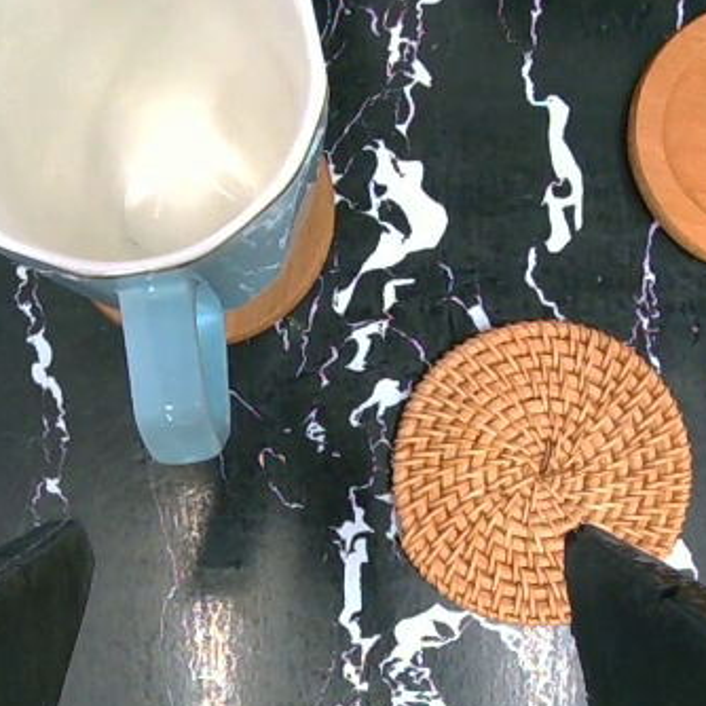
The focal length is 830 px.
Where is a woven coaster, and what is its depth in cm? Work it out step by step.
Pixel: (542, 430)
Edges: (408, 556), (661, 382)
Span in the image = √((661 − 408)² + (556 − 382)²) = 307 px
Actual span ≈ 9.9 cm
Distance = focal length × actual span / span in the image = 830 × 9.9 / 307 = 26.8 cm
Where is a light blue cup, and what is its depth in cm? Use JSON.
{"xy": [113, 87], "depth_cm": 23.0}
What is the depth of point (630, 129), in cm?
26.9
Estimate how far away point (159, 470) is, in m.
0.271
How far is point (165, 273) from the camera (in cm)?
15.8
